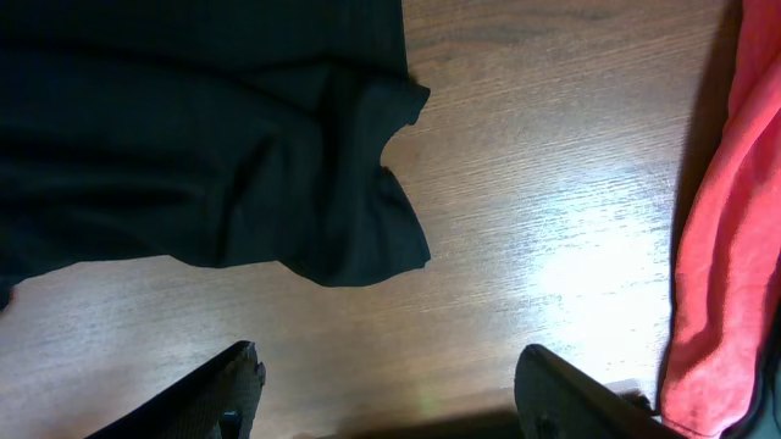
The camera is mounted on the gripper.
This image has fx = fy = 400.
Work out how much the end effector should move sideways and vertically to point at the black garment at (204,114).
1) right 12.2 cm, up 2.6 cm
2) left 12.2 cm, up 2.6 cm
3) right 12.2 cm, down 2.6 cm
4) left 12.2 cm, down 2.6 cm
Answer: 2
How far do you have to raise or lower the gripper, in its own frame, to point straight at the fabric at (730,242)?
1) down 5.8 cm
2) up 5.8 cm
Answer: 1
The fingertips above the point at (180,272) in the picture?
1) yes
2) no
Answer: 2
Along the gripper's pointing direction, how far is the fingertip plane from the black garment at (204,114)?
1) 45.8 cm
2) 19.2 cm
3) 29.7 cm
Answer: 2
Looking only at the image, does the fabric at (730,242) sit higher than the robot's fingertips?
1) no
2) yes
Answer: 2
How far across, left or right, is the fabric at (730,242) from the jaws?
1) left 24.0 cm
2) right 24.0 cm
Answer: 2
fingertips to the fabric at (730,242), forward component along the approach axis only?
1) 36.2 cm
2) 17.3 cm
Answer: 2
